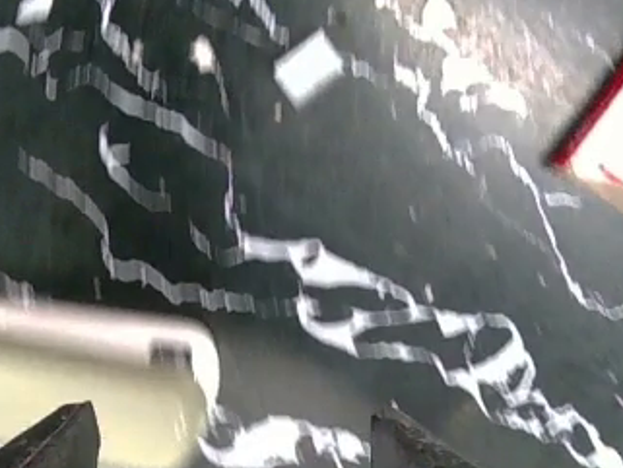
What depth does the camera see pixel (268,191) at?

226 mm.

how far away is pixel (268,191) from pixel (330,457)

90 mm.

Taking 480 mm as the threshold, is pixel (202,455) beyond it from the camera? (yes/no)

No.

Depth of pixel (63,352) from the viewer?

193 mm.

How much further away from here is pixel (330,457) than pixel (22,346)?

51 mm.

